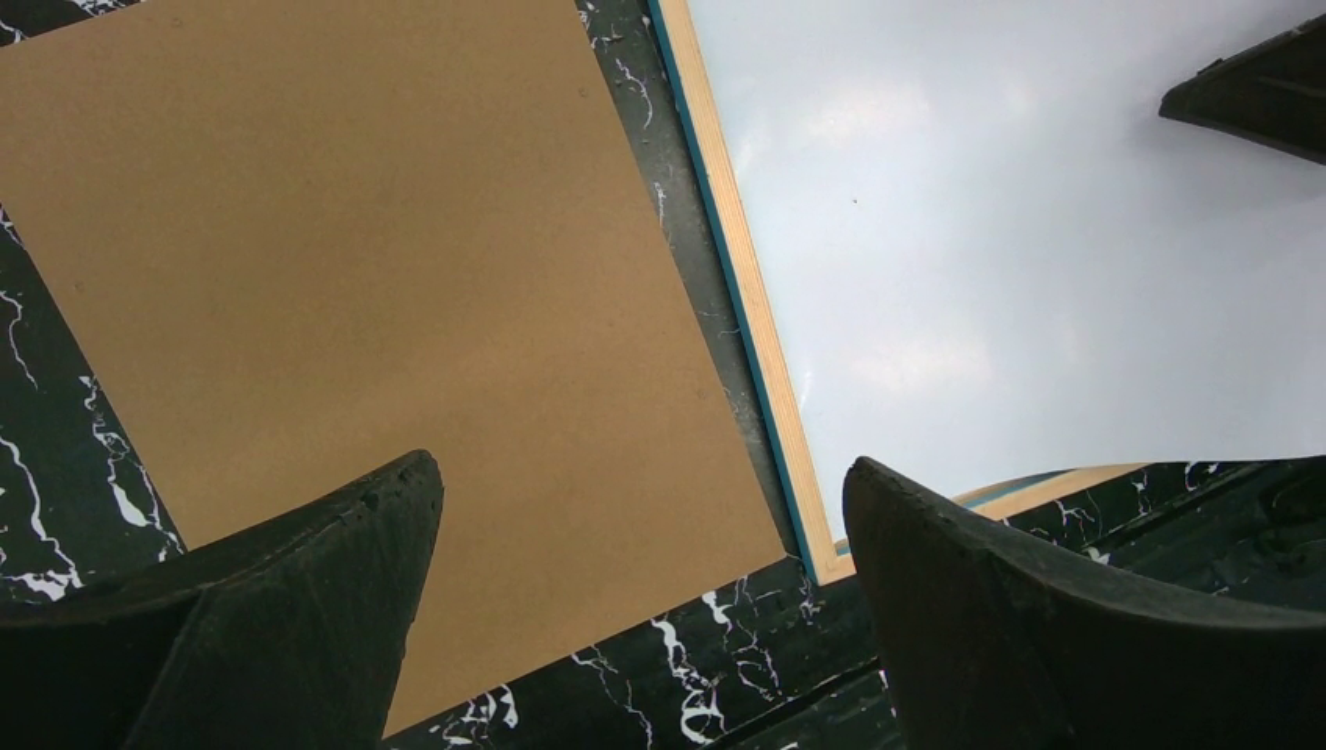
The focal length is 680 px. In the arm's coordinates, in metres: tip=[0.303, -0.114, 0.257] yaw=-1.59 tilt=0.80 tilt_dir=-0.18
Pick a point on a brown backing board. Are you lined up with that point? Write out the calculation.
Brown backing board: at (324, 199)
Going straight down, the gripper lands at: (575, 374)
Error right in the image ≈ -0.131 m
Error up in the image ≈ 0.094 m
Image right, in the arm's axes = (cos(yaw), sin(yaw)) = (cos(-1.59), sin(-1.59)) = (-0.019, -1.000)
Image up, in the arm's axes = (-sin(yaw), cos(yaw)) = (1.000, -0.019)
Move = error right · image right + error up · image up = -0.131 · (-0.019, -1.000) + 0.094 · (1.000, -0.019) = (0.096, 0.129) m
Target = tip + move = (0.303, -0.114) + (0.096, 0.129) = (0.399, 0.015) m
Distance to move = √(0.096² + 0.129²) = 0.161 m
Lined up (within 0.02 m)? 0.161 ≥ 0.02, so no
